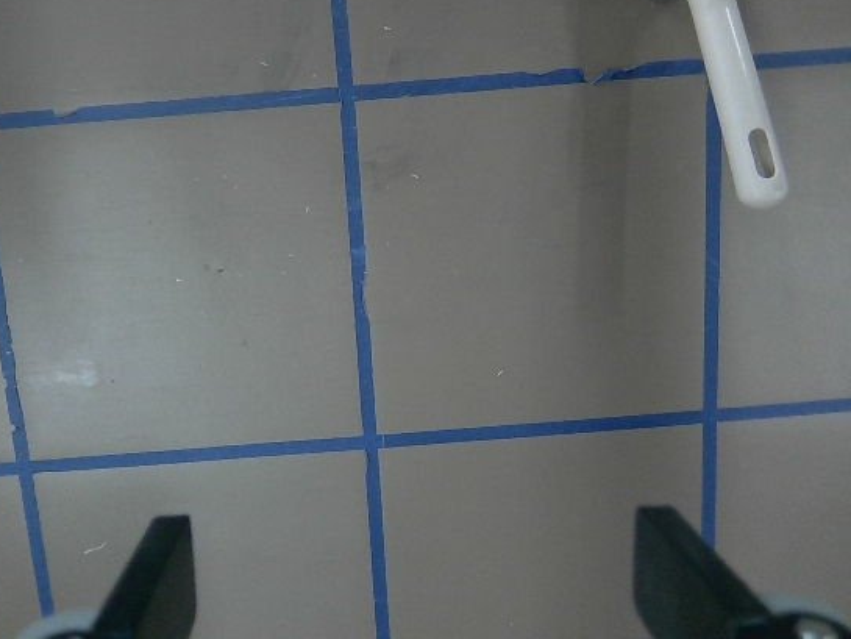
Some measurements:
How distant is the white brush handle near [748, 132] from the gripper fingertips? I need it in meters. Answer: 0.334 m
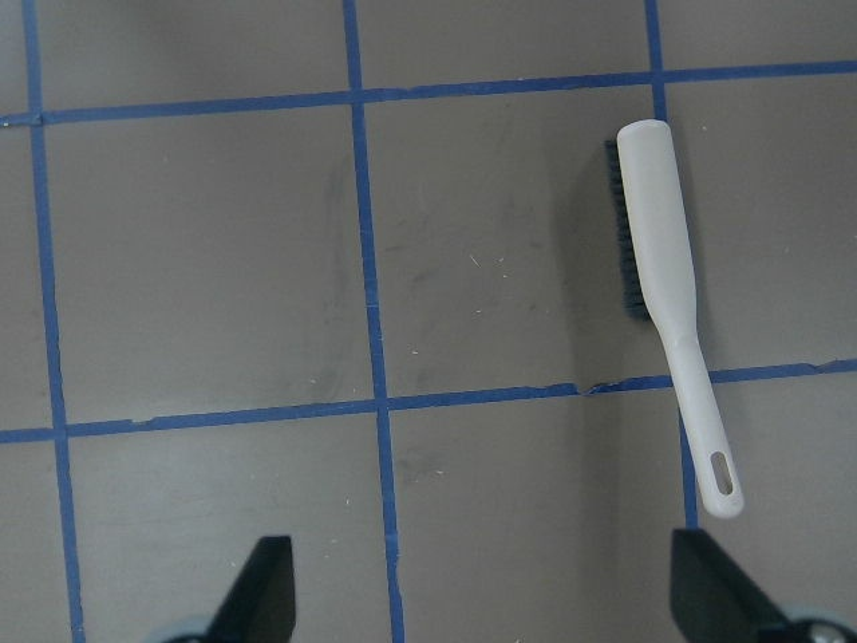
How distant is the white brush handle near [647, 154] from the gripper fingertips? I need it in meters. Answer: 0.355 m
